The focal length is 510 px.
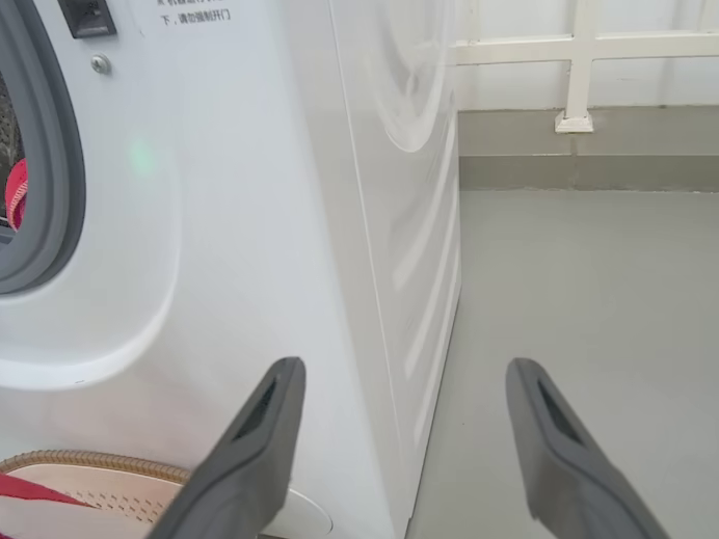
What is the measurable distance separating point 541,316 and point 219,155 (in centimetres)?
55.0

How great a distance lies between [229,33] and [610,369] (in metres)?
0.56

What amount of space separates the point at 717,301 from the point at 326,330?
1.994 feet

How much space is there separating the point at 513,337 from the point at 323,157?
1.609 ft

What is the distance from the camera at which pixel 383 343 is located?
1.101 feet

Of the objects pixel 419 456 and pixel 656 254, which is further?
pixel 656 254

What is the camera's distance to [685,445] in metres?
0.48

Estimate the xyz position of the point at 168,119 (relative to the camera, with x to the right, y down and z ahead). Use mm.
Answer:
(-81, -63, 220)

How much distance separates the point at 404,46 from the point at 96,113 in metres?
0.19

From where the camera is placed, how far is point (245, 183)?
22.8 centimetres

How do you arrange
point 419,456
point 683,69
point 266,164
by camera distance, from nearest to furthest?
point 266,164
point 419,456
point 683,69

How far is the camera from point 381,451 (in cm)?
34.8

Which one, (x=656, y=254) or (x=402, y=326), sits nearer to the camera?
(x=402, y=326)

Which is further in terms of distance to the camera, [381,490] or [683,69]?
[683,69]

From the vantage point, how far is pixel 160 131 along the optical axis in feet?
0.80

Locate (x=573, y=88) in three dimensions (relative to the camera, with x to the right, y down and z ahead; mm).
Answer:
(383, -327, 903)

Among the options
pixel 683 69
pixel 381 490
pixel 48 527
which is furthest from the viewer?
pixel 683 69

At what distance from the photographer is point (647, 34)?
0.84 m

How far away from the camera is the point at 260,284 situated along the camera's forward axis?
26.4cm

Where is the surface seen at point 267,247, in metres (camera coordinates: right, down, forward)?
(-0.045, -0.010, 0.247)

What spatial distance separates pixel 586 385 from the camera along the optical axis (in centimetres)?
56.5

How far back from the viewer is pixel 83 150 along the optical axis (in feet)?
0.88

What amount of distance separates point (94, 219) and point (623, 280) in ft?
2.17
